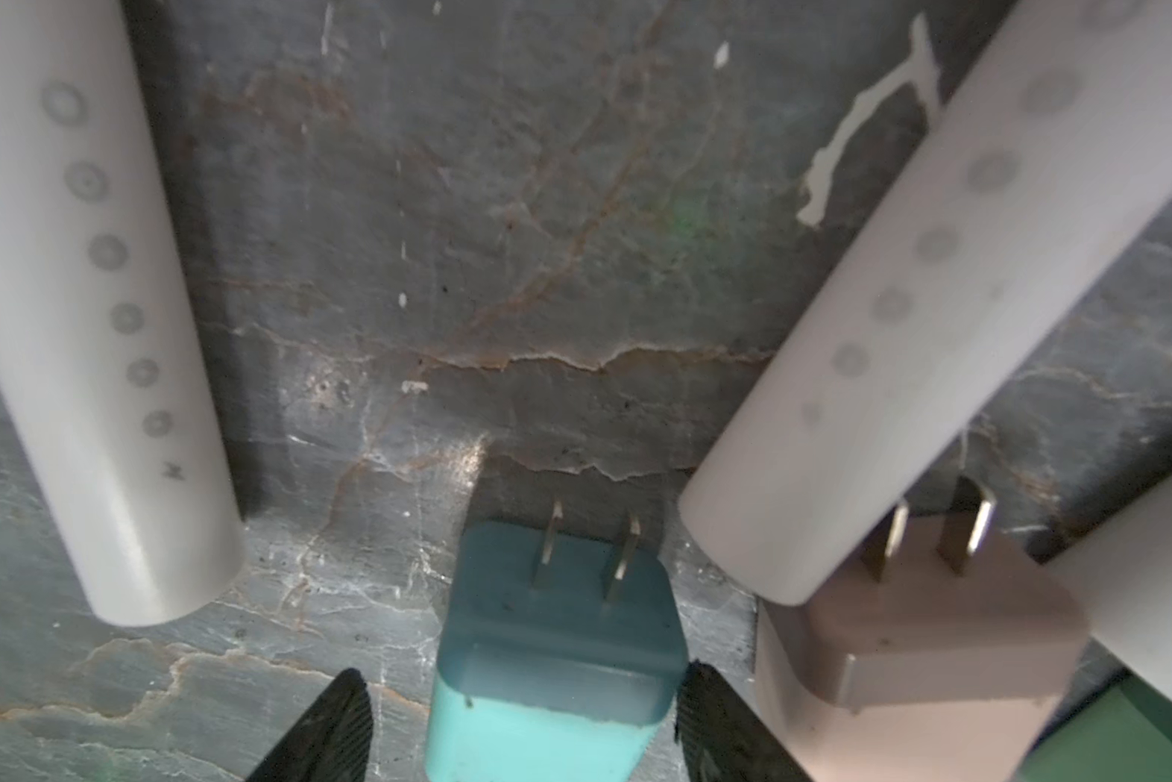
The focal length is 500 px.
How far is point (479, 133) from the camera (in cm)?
7.3
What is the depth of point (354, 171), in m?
0.075
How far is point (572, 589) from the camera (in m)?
0.089
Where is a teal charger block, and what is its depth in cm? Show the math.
Location: (558, 665)
Endpoints: (438, 650), (673, 695)
Size in the image = sqrt((673 - 438)**2 + (695 - 650)**2) = 239 px
True size ~ 3.9 cm
Depth = focal length * true size / size in the image = 500 * 3.9 / 239 = 8.2 cm
